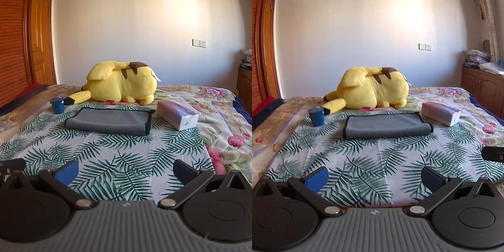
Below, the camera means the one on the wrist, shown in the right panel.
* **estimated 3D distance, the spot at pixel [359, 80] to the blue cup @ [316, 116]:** 11 inches
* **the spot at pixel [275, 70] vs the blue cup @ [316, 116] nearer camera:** The blue cup @ [316, 116]
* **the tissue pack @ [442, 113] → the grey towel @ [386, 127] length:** 9 inches
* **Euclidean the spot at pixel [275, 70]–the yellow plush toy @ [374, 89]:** 63 inches
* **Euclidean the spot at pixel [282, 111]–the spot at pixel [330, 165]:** 22 inches
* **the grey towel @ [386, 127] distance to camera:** 20 inches
